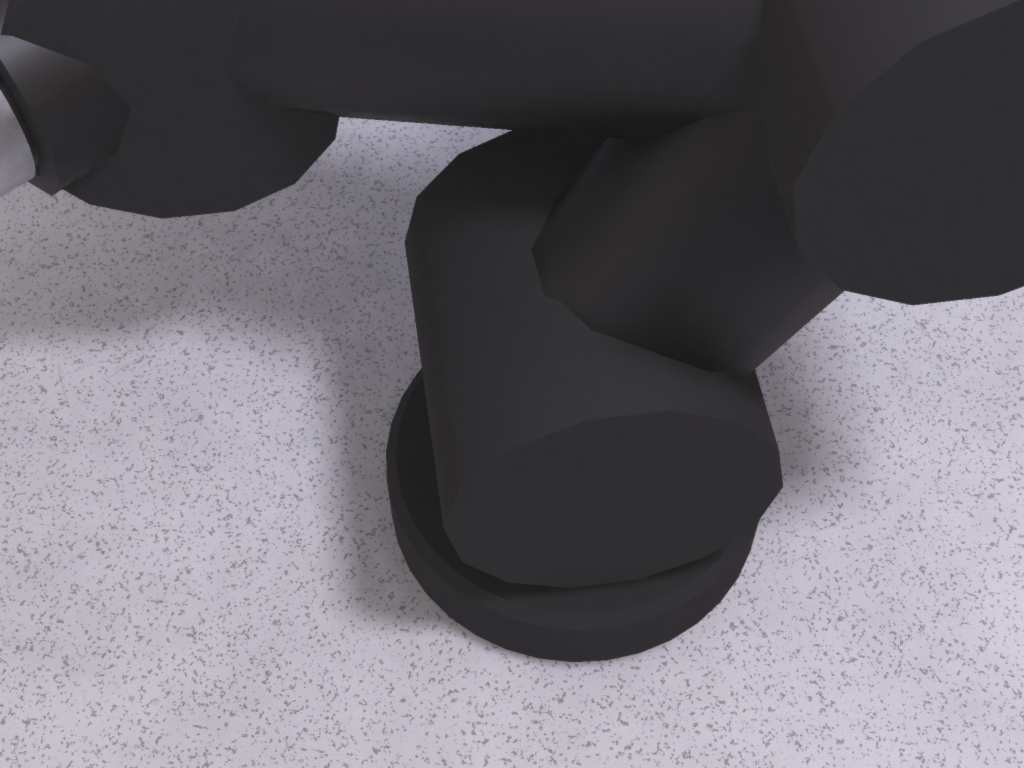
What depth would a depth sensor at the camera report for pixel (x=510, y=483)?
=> 42.7 centimetres
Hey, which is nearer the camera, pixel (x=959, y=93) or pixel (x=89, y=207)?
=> pixel (x=959, y=93)
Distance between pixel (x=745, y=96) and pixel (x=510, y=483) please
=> 13.3 centimetres
